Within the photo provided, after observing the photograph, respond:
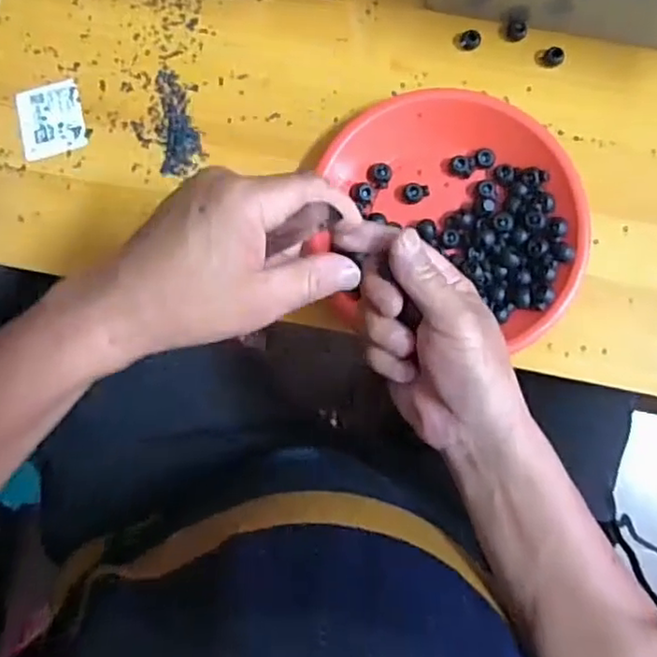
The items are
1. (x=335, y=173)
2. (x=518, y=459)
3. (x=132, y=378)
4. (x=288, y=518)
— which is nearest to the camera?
(x=518, y=459)

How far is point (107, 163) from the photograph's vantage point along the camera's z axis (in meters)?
0.47

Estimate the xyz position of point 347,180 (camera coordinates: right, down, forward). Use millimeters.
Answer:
(14, -113, 450)

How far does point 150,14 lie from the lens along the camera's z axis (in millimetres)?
474

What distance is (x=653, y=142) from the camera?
446 mm

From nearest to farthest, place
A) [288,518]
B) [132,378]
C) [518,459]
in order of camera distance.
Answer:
[518,459] < [288,518] < [132,378]

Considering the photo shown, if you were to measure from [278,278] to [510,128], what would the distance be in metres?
0.24

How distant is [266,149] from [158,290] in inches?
8.38

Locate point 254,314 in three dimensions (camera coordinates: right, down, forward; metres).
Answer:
(-0.036, -0.010, 0.304)

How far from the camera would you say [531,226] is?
430 mm

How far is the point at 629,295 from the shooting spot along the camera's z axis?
0.45 meters

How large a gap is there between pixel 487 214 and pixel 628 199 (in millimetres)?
109

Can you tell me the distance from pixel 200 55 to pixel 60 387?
30.3 centimetres

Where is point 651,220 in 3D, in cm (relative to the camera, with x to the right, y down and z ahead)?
(24.0, -8.3, 44.7)

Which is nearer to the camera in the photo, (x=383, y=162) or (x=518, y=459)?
(x=518, y=459)

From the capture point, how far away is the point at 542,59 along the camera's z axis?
45.6 cm

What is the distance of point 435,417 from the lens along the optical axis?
359mm

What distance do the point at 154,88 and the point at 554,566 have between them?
1.391 ft

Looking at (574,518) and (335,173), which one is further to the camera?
(335,173)

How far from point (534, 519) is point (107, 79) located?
43.2 cm

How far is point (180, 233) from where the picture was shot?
29.0 cm

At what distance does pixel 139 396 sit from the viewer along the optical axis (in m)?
0.51

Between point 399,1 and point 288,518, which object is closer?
point 288,518
